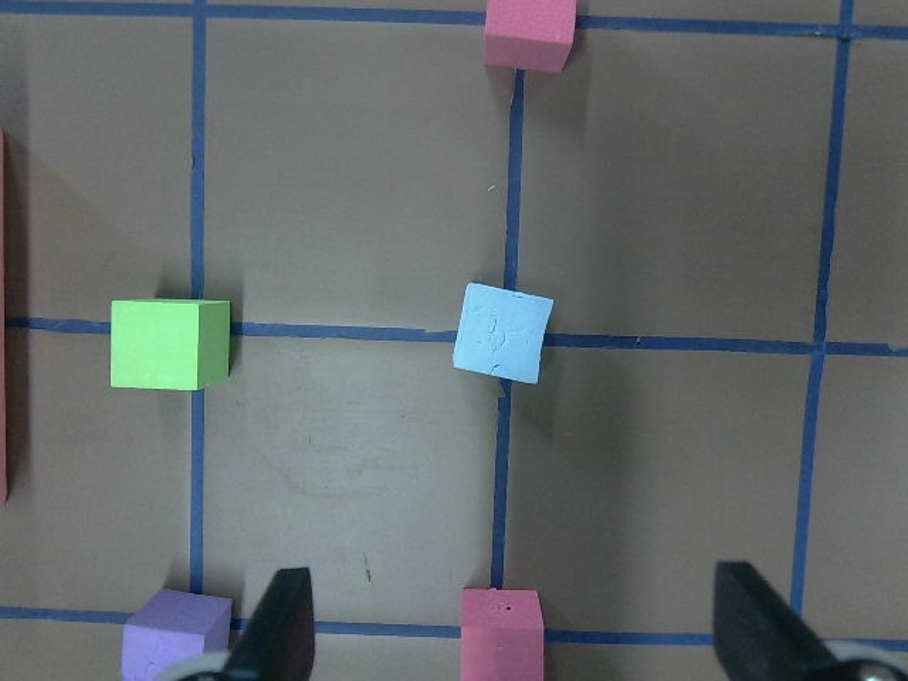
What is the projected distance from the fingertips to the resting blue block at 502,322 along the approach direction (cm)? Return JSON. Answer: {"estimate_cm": 30.1}
